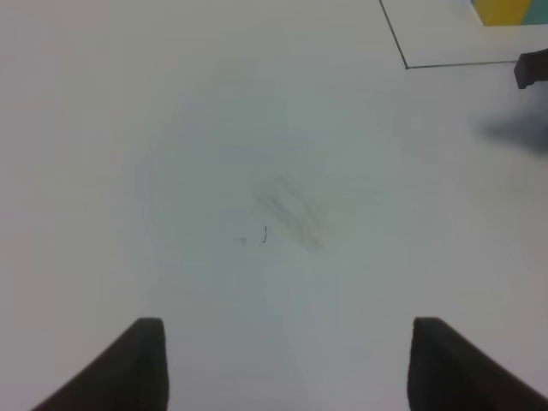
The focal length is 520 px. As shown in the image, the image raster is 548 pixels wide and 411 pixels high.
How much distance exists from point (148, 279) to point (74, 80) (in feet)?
0.709

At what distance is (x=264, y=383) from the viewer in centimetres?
31.7

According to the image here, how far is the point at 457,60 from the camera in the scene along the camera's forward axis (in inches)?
18.99

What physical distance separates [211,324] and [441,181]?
20.7 centimetres

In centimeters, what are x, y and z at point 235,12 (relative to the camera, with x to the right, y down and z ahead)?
(-3.8, -19.0, 52.3)

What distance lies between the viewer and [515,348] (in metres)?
0.330

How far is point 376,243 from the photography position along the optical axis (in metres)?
0.373

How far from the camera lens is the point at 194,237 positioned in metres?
0.374

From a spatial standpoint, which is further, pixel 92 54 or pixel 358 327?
pixel 92 54

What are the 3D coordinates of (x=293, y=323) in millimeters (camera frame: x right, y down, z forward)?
(13, 78, 339)

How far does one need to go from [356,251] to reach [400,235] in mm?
35

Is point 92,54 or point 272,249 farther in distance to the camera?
point 92,54

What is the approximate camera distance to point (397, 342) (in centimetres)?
33.2

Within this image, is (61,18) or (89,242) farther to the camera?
(61,18)

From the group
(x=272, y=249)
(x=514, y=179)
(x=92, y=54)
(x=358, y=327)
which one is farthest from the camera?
(x=92, y=54)

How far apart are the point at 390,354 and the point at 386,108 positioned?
0.705 ft

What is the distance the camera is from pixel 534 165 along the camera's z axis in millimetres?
413

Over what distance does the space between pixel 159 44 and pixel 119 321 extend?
0.898 ft

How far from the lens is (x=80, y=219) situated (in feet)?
1.257

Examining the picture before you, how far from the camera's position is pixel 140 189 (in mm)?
399

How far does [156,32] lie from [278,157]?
0.638ft

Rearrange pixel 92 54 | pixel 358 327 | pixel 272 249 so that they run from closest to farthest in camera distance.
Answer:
pixel 358 327 < pixel 272 249 < pixel 92 54

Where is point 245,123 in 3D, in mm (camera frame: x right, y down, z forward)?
(-23, -66, 438)
